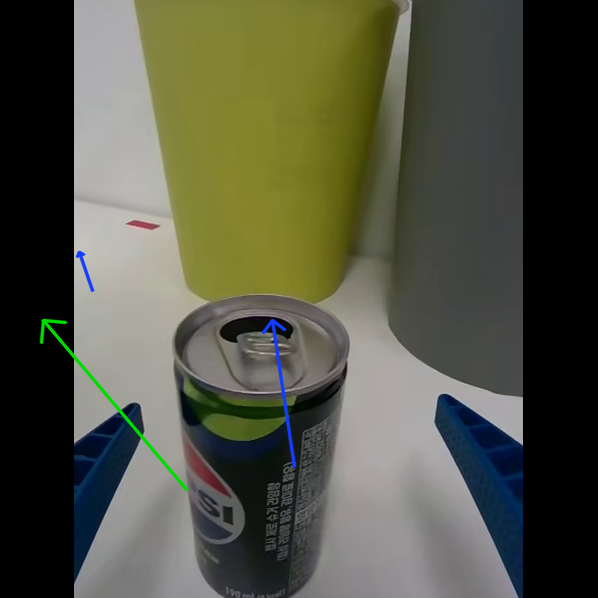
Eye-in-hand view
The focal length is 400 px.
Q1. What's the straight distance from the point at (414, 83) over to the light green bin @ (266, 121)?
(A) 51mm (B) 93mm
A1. B

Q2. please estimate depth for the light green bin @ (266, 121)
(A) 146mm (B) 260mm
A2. B

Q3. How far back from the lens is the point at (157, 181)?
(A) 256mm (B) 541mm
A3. B

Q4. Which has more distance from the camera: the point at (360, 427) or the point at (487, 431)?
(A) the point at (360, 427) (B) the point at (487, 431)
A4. A

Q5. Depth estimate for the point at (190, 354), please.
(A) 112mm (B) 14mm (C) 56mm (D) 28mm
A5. A

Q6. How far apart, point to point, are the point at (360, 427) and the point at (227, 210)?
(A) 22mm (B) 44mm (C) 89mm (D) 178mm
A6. D

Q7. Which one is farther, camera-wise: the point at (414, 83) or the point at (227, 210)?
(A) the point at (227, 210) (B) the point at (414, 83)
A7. A

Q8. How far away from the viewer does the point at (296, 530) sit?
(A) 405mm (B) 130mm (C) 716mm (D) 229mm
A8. B

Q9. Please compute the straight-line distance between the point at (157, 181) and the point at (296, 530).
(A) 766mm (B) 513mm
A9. B

